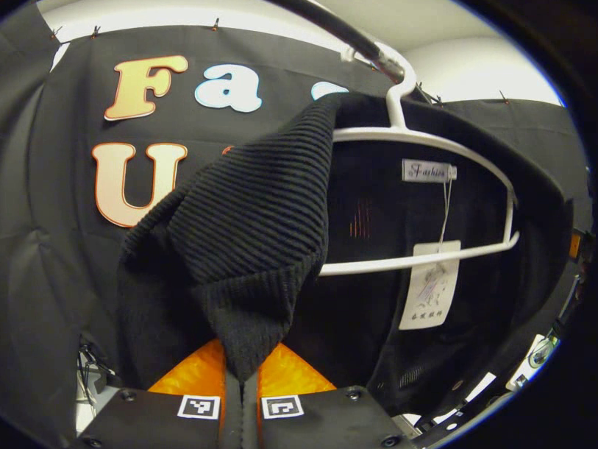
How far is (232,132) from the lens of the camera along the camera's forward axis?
2.428ft

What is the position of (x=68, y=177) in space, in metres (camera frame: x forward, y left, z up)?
(0.548, 0.852, 0.217)

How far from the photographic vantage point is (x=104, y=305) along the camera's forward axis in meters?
0.678

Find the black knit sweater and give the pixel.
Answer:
(243, 236)

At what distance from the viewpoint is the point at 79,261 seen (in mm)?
622

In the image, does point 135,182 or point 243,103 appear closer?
point 135,182

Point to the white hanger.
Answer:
[400, 135]

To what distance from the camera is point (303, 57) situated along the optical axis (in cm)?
83.4

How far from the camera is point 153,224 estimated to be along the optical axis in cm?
10.1

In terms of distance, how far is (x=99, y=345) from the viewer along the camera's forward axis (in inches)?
26.28

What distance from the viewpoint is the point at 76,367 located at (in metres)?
0.484

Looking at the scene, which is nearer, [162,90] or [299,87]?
[162,90]

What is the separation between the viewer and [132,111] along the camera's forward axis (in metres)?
0.589

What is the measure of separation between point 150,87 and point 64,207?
63.0 cm

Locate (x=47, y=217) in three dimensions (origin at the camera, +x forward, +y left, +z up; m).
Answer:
(0.489, 0.911, 0.034)

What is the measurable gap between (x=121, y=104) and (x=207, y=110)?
0.338 meters

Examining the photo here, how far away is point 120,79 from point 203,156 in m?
0.536

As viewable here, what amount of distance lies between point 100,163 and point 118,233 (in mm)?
306
